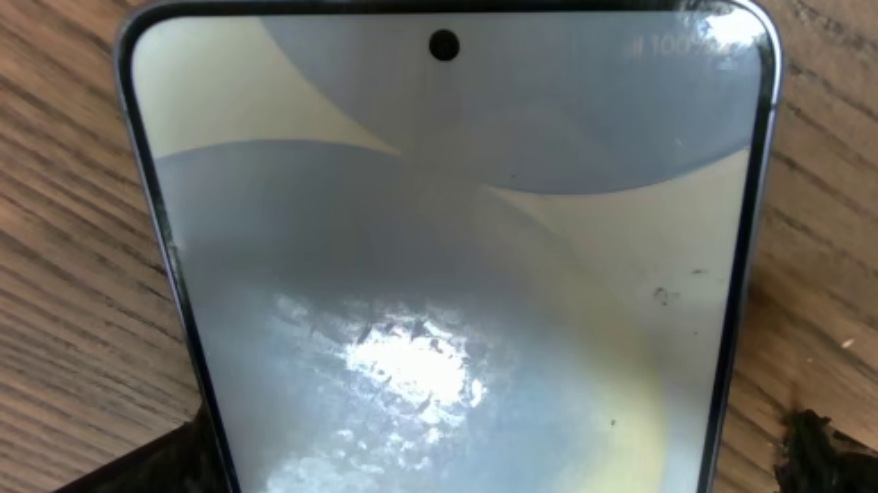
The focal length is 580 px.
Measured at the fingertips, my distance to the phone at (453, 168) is 4.8 cm.
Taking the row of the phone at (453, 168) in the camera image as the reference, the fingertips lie below it.
